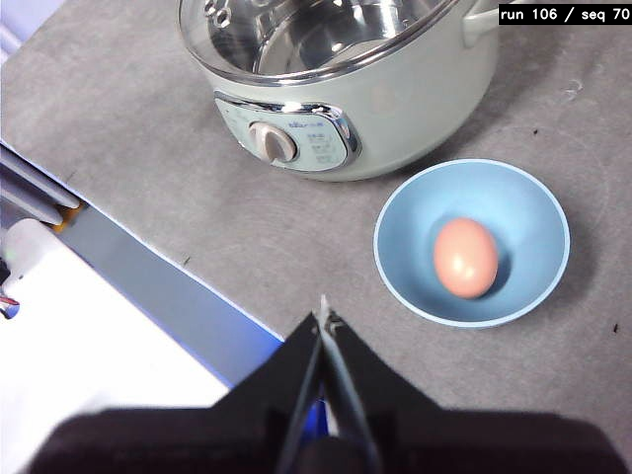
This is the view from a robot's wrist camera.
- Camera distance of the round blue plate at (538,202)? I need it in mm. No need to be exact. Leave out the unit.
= 295
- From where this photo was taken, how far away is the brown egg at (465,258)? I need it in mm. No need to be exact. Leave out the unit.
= 302
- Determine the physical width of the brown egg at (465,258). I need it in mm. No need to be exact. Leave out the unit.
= 43
